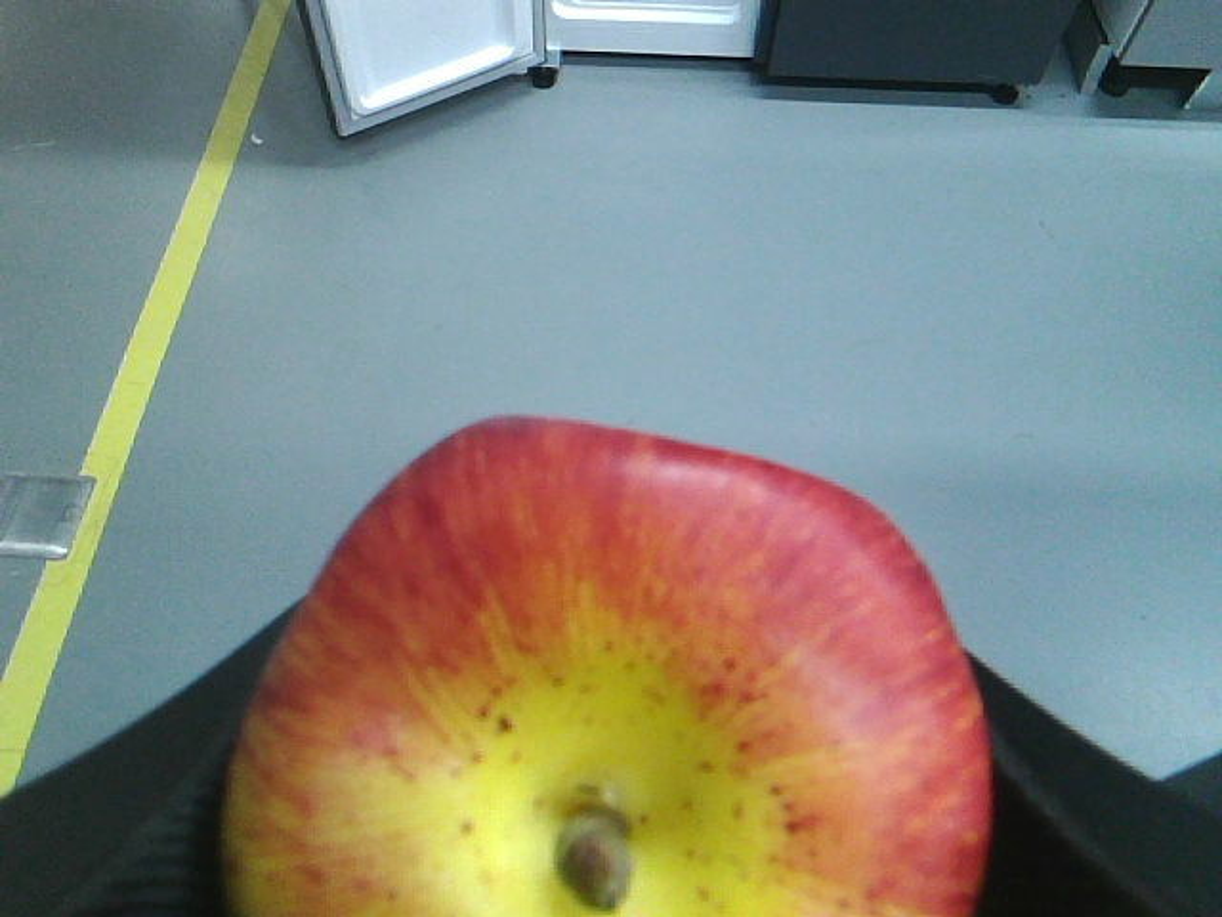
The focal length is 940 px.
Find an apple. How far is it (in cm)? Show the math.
Location: (631, 673)
Opposite edges: (268, 667), (969, 667)
Span in pixels = 969 - 268 = 701 px
Physical span ≈ 6.6 cm
Distance = focal length * physical span / span in pixels = 940 * 6.6 / 701 = 8.9 cm
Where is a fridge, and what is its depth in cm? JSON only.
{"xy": [392, 58], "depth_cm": 146.3}
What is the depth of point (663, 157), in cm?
158.0
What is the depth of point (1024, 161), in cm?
159.4
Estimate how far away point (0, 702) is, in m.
1.065
